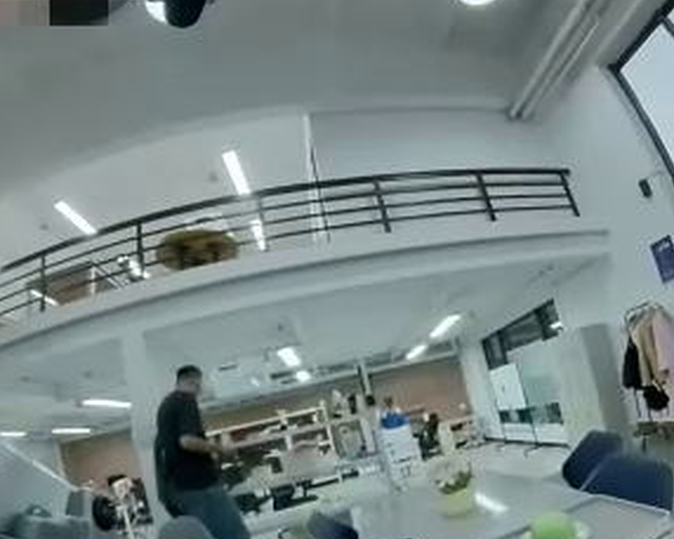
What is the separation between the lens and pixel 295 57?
4.596 metres

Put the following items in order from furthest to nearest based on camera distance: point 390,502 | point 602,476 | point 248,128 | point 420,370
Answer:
1. point 420,370
2. point 248,128
3. point 390,502
4. point 602,476

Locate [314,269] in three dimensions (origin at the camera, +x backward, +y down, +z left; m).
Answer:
(-3.542, -0.003, 0.217)

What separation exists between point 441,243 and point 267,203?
2004 mm

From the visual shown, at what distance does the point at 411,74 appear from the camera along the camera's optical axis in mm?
4734

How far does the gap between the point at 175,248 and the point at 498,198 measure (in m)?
3.853

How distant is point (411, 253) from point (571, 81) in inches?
135.11

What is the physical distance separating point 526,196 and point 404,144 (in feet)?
5.604

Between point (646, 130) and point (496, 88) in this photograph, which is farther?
point (496, 88)

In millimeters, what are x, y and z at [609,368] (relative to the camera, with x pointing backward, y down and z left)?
(-3640, 1101, -3486)

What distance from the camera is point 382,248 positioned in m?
3.556

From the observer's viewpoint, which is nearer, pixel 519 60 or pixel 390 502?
pixel 390 502

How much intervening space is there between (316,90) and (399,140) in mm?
1194

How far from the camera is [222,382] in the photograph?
3.119 metres

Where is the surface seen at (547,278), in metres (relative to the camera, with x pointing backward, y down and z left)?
(-4.968, 0.005, -3.208)

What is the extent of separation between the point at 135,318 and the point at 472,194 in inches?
156.05

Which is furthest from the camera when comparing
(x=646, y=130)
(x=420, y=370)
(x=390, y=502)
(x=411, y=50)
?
(x=420, y=370)

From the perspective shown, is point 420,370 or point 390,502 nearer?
point 390,502

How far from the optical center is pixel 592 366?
3.666m

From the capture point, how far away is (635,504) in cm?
50.4

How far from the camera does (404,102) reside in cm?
477.3

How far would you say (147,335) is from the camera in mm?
3438

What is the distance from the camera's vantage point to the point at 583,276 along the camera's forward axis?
4.358m
